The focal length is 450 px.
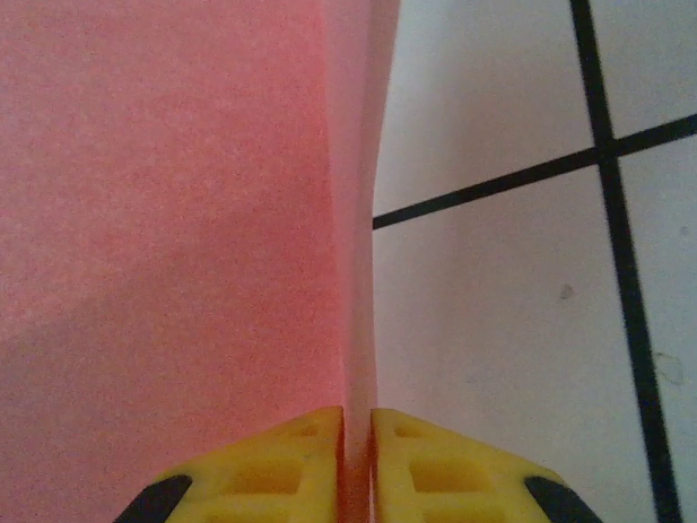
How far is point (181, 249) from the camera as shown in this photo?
0.118 meters

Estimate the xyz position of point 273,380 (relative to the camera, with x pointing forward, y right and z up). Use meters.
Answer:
(0.117, -0.020, -0.031)

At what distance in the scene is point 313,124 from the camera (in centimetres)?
12.3

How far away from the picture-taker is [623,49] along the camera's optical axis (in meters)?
0.093

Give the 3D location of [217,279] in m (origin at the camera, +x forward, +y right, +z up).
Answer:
(0.118, -0.035, -0.005)

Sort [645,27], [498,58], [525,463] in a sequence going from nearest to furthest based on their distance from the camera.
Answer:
[525,463] < [645,27] < [498,58]

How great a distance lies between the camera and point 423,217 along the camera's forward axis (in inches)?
4.90

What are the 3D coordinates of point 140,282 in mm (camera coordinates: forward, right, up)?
(119, -55, -6)

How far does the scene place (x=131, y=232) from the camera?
0.389 feet

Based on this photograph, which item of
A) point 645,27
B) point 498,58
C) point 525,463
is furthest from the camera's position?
point 498,58

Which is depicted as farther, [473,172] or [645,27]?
[473,172]

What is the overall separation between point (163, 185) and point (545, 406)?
0.353ft

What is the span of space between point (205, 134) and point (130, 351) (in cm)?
6.1

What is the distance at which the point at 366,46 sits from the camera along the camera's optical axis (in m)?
0.124

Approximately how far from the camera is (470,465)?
69 millimetres

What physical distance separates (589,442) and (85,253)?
0.129m

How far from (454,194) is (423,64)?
0.042 m

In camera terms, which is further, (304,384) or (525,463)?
(304,384)

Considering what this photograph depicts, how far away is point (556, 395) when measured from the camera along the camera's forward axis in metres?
0.094

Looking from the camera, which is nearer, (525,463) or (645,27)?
(525,463)

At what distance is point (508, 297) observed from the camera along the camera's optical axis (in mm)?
104

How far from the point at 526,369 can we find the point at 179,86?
0.113 meters

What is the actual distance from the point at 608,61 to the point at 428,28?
2.14 inches
